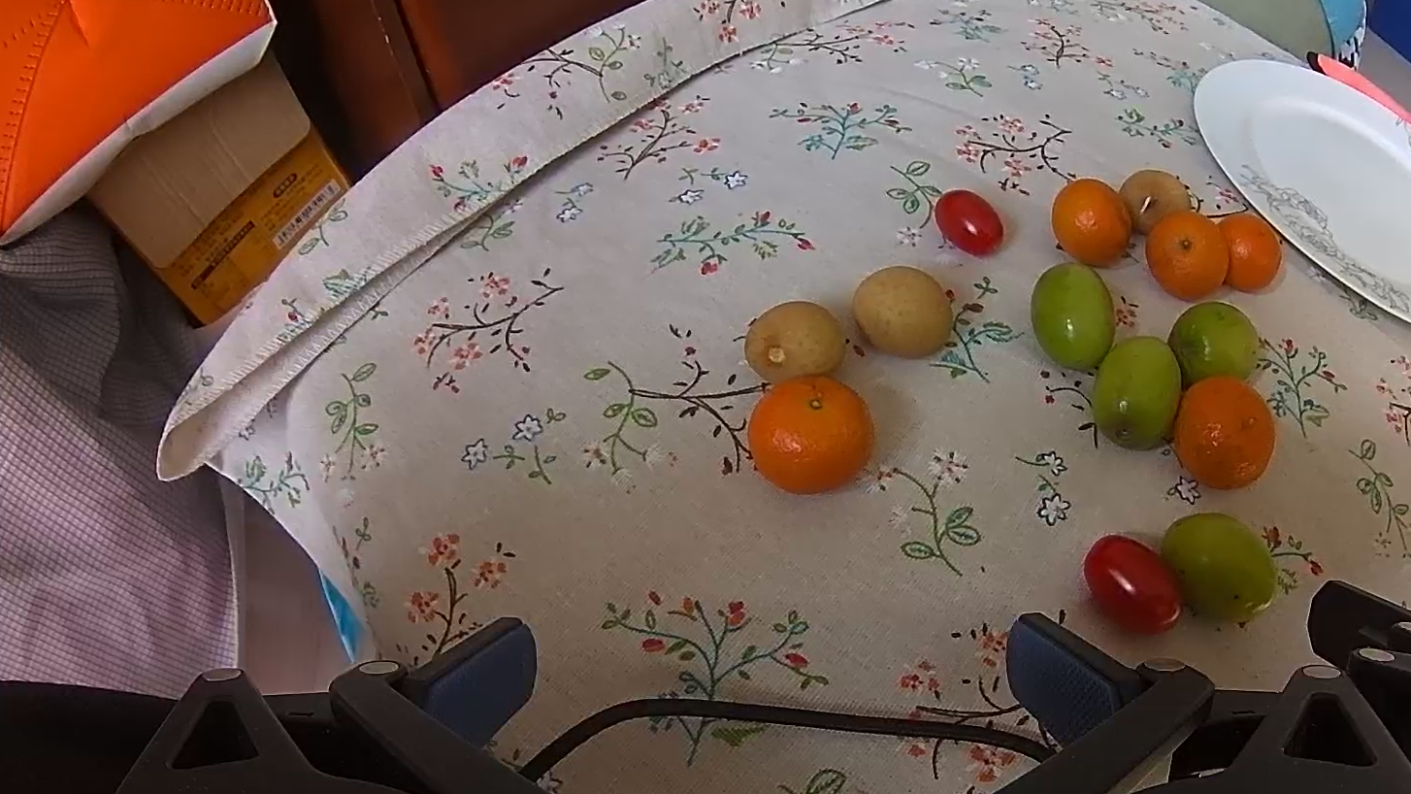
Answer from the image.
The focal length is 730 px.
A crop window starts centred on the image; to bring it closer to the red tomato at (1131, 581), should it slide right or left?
right
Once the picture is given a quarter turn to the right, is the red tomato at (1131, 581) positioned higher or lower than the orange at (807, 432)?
lower
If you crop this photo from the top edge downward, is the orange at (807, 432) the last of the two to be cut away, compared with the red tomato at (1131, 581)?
no
